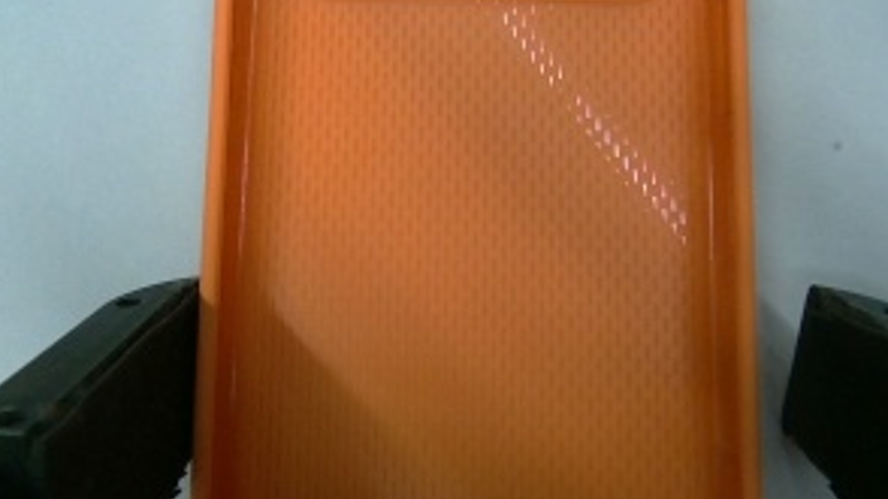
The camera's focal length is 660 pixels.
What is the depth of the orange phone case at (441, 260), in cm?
8.4
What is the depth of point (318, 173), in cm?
8.9
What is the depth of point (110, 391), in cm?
6.3
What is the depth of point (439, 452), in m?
0.08
